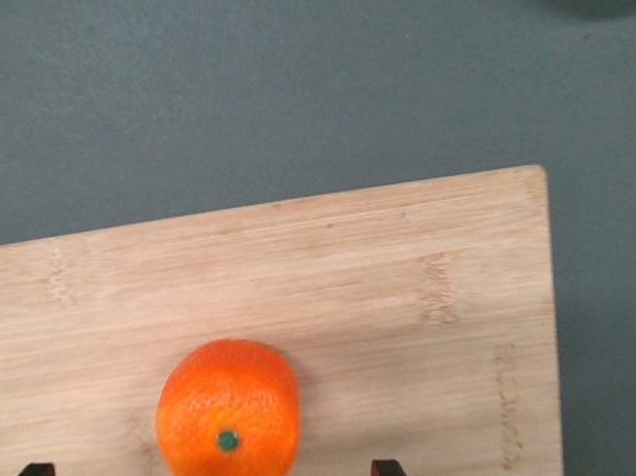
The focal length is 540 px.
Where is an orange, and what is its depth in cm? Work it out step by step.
Position in the image: (227, 419)
Edges: (156, 418), (299, 418)
Apparent size = 299 - 156 = 143 px
Actual size ≈ 6.1 cm
Depth = focal length × actual size / apparent size = 540 × 6.1 / 143 = 23.0 cm
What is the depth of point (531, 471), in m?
0.278
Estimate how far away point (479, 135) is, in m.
0.263
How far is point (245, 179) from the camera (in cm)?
26.8
